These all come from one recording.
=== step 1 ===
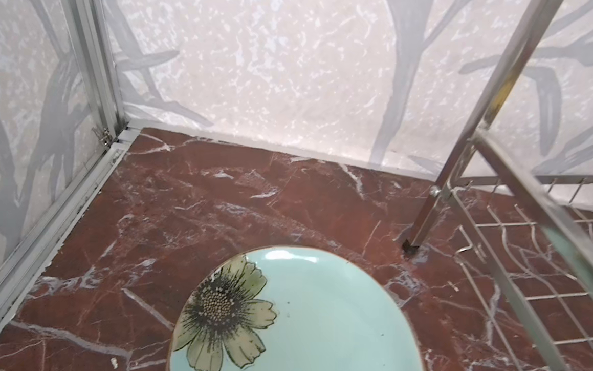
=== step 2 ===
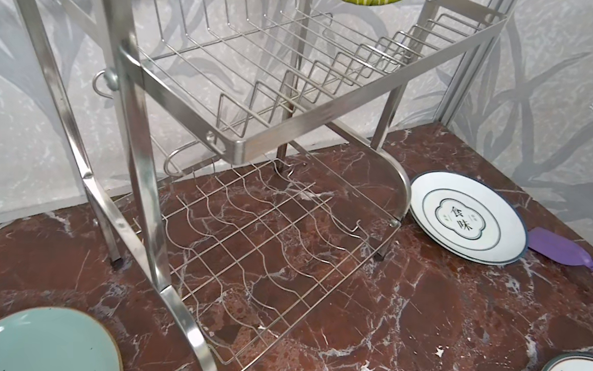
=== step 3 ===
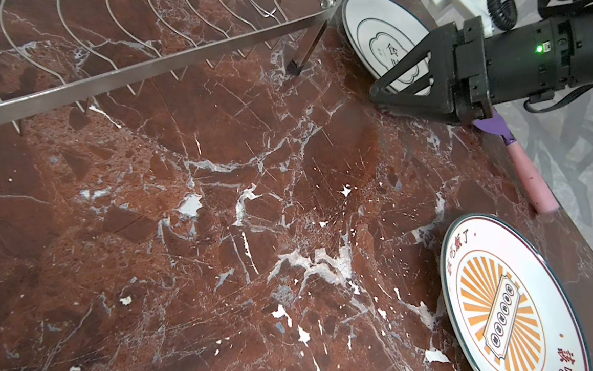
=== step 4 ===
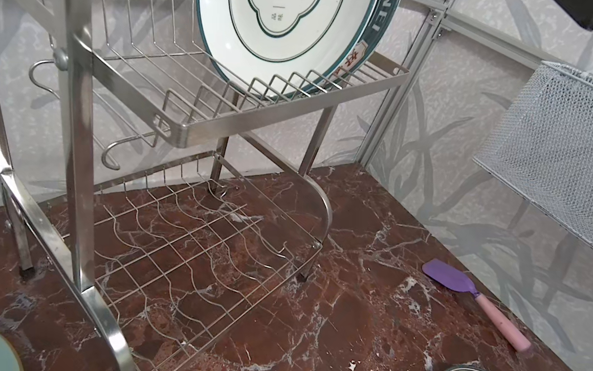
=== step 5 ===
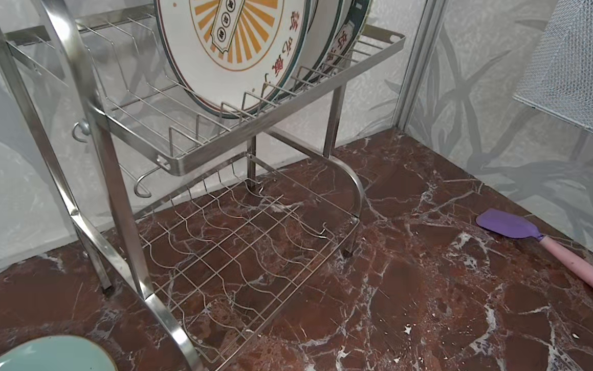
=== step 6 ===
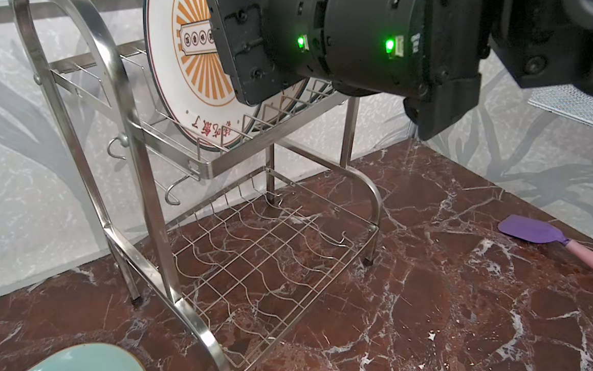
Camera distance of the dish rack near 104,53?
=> approx. 209 millimeters
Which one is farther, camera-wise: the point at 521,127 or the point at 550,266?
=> the point at 521,127
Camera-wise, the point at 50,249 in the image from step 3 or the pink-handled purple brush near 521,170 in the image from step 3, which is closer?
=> the point at 50,249 in the image from step 3
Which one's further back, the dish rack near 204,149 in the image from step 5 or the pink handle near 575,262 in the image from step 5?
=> the pink handle
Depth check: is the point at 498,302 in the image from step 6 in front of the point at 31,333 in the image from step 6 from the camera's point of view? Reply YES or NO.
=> NO
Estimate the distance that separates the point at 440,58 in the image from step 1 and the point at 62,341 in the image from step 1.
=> approx. 471 millimeters
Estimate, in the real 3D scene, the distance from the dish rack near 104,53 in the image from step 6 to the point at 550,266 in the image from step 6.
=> approx. 709 millimeters
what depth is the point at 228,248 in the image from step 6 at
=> approx. 608 millimeters
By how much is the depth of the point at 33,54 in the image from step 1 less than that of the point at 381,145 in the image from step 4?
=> 607 millimeters
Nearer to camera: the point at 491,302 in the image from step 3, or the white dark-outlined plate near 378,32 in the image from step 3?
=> the point at 491,302 in the image from step 3
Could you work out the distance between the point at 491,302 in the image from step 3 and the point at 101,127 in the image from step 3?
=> approx. 398 millimeters
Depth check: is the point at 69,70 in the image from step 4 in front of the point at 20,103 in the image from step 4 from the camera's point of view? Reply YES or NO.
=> YES
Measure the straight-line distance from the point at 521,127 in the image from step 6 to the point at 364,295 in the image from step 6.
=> approx. 520 millimeters
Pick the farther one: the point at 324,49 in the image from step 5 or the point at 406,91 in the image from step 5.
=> the point at 406,91 in the image from step 5
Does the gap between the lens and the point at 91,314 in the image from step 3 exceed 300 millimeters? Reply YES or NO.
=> NO
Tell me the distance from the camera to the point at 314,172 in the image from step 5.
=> approx. 756 millimeters
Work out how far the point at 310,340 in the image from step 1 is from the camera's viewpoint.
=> approx. 289 millimeters
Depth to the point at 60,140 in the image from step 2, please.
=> approx. 475 millimeters
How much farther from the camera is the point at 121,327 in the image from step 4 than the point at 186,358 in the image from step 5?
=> 92 millimeters
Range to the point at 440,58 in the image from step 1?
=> approx. 428 millimeters
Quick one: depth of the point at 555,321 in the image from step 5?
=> approx. 536 millimeters
